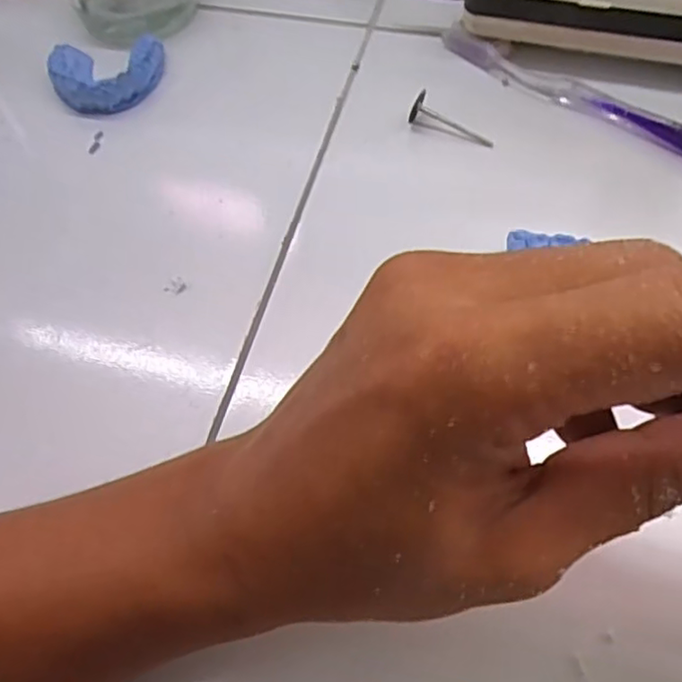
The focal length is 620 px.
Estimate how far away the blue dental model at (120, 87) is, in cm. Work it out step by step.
Edges: (48, 76), (164, 64)
Actual size ~ 6.6 cm
Size in pixels = sqrt((164 - 48)**2 + (76 - 64)**2) = 117 px
Distance = focal length * actual size / size in pixels = 620 * 6.6 / 117 = 35.0 cm
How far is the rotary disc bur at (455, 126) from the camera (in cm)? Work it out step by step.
Edges: (419, 91), (491, 148)
Actual size ~ 4.7 cm
Size in pixels = sqrt((491 - 419)**2 + (148 - 91)**2) = 92 px
Distance = focal length * actual size / size in pixels = 620 * 4.7 / 92 = 31.7 cm
